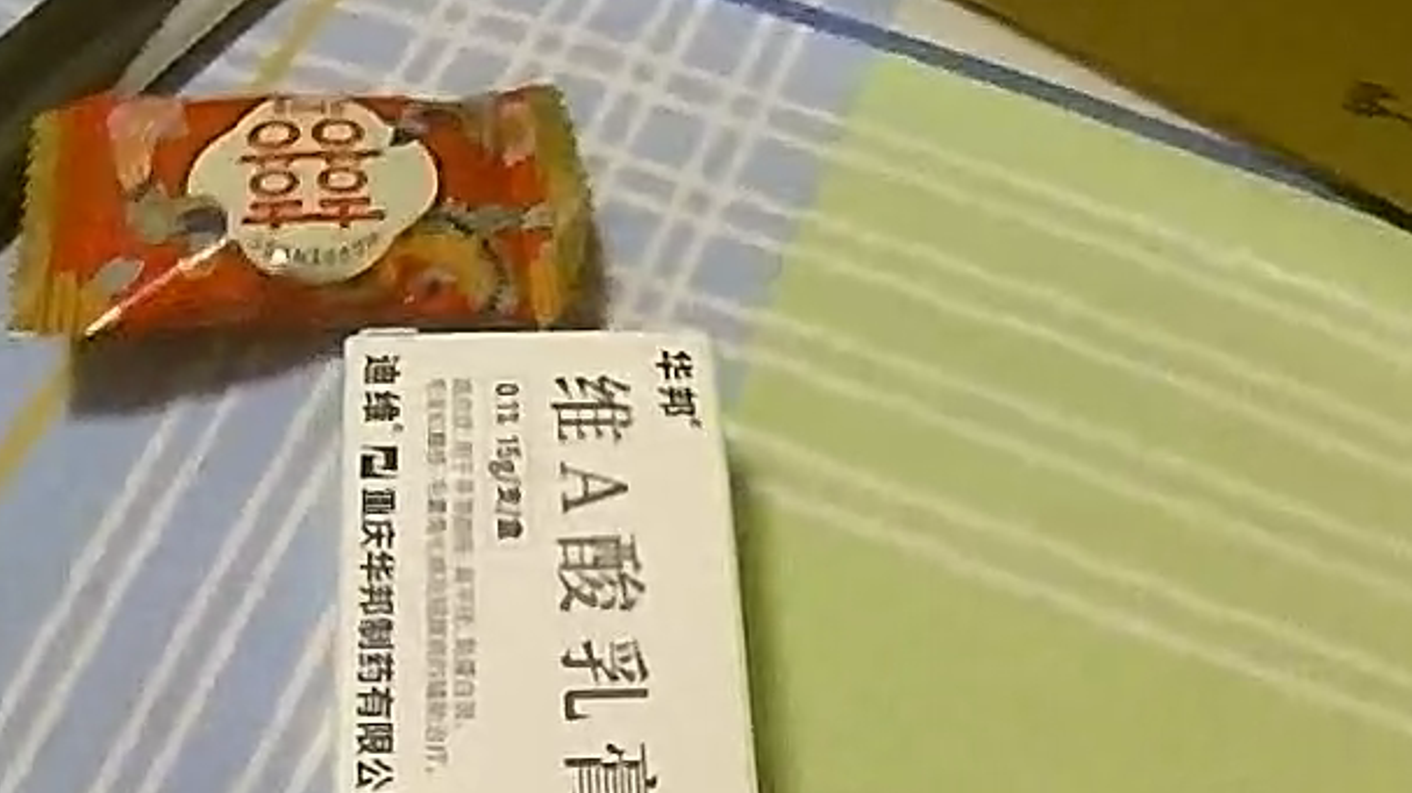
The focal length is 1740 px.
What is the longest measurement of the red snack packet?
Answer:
6.9 centimeters
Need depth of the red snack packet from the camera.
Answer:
20.2 centimeters
